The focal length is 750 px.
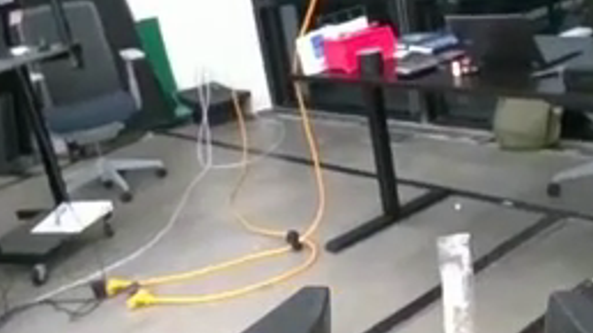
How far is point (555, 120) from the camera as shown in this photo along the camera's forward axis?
383.6cm

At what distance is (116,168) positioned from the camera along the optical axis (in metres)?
4.61

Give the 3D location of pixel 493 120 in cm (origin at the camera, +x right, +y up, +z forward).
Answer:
(116.5, 27.1, 432.4)

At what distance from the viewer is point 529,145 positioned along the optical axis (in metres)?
3.92

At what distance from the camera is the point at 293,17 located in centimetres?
538.4

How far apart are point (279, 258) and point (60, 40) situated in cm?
145.4

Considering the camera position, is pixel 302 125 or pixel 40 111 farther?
pixel 302 125

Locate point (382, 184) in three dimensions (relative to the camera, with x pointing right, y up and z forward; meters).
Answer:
(0.398, -0.085, 3.378)

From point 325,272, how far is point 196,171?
1.79 m

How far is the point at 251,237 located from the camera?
350.2cm

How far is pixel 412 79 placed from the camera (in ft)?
8.40

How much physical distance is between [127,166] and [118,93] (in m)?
0.48

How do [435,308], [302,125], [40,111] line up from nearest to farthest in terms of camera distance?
[435,308], [40,111], [302,125]

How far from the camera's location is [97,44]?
13.779 feet

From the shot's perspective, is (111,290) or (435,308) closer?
(435,308)

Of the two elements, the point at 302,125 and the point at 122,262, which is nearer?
the point at 122,262

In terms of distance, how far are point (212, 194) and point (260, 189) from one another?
27.1 centimetres

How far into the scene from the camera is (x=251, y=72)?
18.928 feet

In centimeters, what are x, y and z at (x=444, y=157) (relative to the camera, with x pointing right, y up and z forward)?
(83.0, 5.0, 409.5)

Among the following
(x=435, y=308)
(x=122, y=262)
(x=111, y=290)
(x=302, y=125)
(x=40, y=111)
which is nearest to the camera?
(x=435, y=308)

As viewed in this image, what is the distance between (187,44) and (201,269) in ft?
9.19

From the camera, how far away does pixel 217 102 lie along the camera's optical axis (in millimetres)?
5741

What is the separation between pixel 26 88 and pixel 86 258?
862mm
